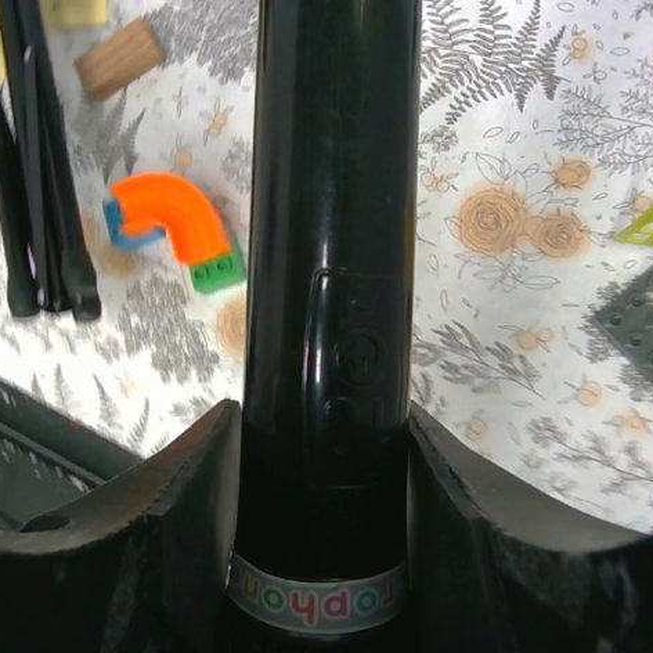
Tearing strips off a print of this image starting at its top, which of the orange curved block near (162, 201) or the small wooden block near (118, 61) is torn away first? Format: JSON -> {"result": "the small wooden block"}
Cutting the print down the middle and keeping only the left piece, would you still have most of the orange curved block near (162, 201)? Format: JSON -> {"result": "yes"}
